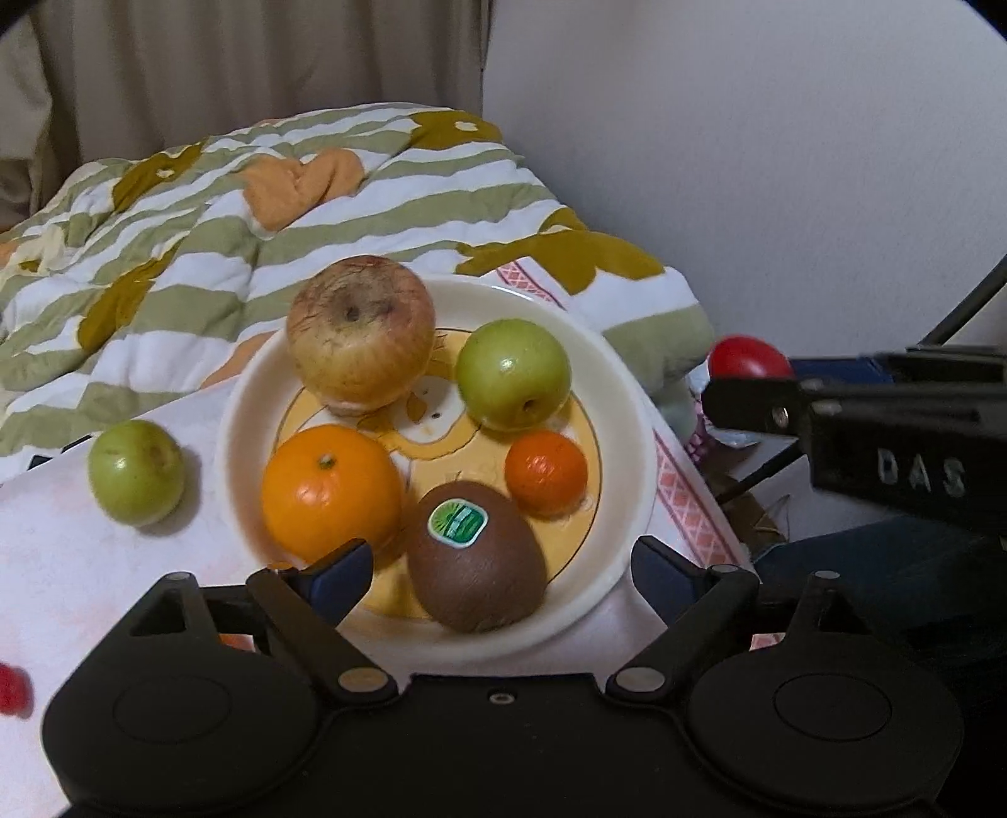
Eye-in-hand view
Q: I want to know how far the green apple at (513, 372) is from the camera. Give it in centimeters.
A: roughly 20.6 centimeters
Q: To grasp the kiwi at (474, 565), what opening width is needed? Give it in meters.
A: roughly 0.049 meters
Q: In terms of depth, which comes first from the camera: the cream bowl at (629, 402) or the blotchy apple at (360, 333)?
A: the blotchy apple
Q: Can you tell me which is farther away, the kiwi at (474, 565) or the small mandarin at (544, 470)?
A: the small mandarin
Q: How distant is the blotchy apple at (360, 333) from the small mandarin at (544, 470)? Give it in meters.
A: roughly 0.096 meters
